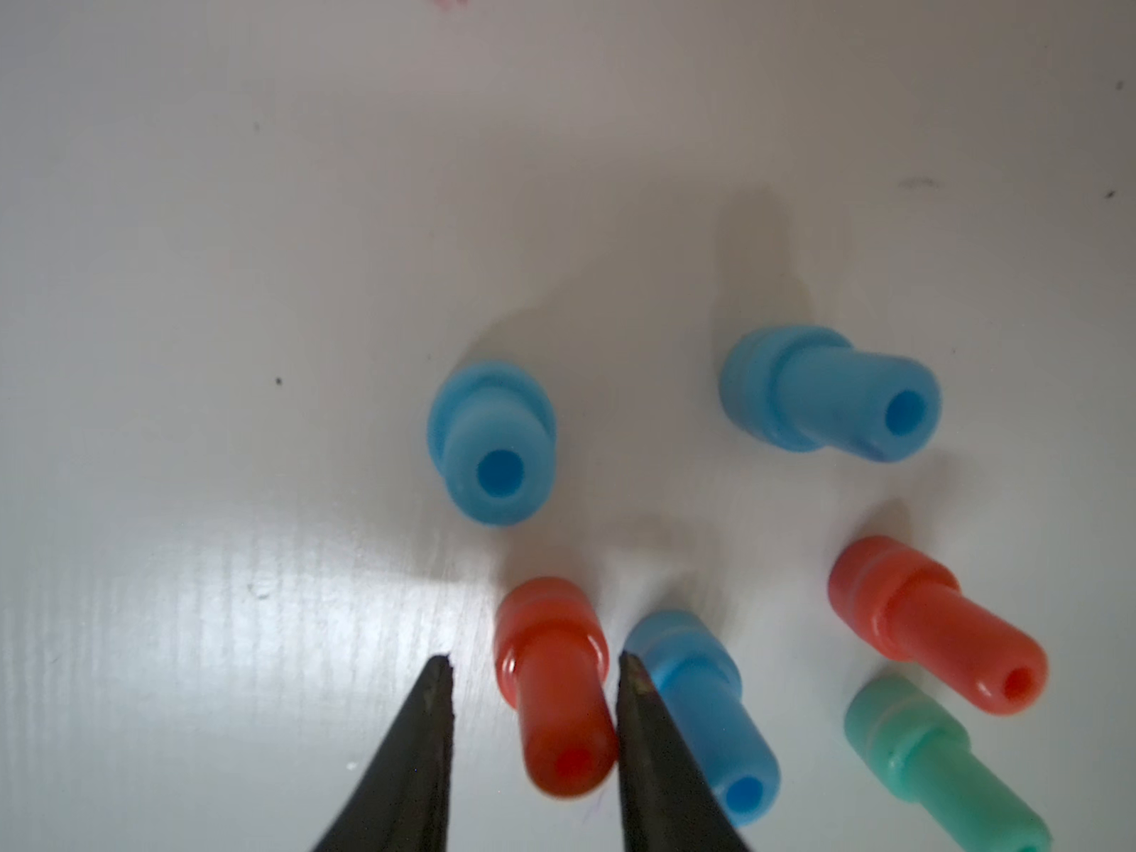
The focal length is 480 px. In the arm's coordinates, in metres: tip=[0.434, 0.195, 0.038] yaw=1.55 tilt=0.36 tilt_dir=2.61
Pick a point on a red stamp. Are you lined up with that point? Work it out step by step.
Red stamp: pixel (552, 684)
Where the gripper would land: (538, 689)
Gap right in the picture ≈ 0.002 m
Gap up in the picture ≈ 0.004 m
Picture right, in the arm's axes = (cos(yaw), sin(yaw)) = (cos(1.55), sin(1.55)) = (0.021, 1.000)
Picture up, in the arm's axes = (-sin(yaw), cos(yaw)) = (-1.000, 0.021)
Move = gap right * picture right + gap up * picture up = 0.002 * (0.021, 1.000) + 0.004 * (-1.000, 0.021) = (-0.004, 0.002) m
New position = tip + move = (0.434, 0.195) + (-0.004, 0.002) = (0.430, 0.197) m
Distance to move = sqrt((-0.004)^2 + 0.002^2) = 0.004 m
Lined up (within 0.02 m)? 0.004 < 0.02, so yes
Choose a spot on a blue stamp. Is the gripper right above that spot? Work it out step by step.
Blue stamp: pixel (698, 708)
Where the gripper would land: (538, 689)
Gap right in the picture ≈ 0.034 m
Gap up in the picture ≈ -0.008 m
Picture right, in the arm's axes = (cos(yaw), sin(yaw)) = (cos(1.55), sin(1.55)) = (0.021, 1.000)
Picture up, in the arm's axes = (-sin(yaw), cos(yaw)) = (-1.000, 0.021)
Move = gap right * picture right + gap up * picture up = 0.034 * (0.021, 1.000) + (-0.008) * (-1.000, 0.021) = (0.009, 0.034) m
New position = tip + move = (0.434, 0.195) + (0.009, 0.034) = (0.443, 0.229) m
Distance to move = sqrt(0.009^2 + 0.034^2) = 0.035 m
Lined up (within 0.02 m)? 0.035 >= 0.02, so no
